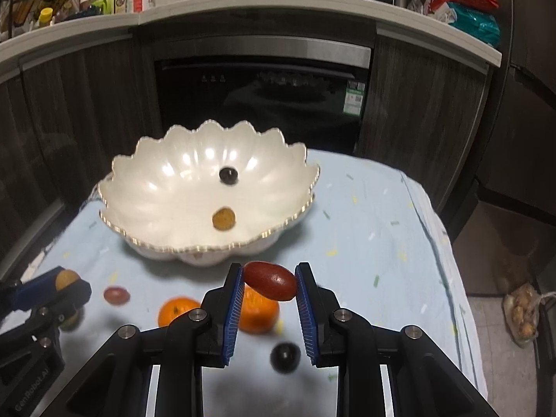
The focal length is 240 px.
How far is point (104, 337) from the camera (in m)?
0.169
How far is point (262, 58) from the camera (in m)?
0.496
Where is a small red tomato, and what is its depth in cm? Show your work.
Position in the image: (273, 281)
Endpoints: (265, 297), (273, 263)
Span in the image = √((273 − 265)² + (297 − 263)²) = 35 px
Real span ≈ 1.7 cm
Depth = focal length × real span / span in the image = 240 × 1.7 / 35 = 11.7 cm
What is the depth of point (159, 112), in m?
0.655
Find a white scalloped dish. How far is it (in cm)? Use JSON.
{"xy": [163, 194], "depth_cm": 33.5}
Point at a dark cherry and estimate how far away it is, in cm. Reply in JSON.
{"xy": [286, 354], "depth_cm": 16.3}
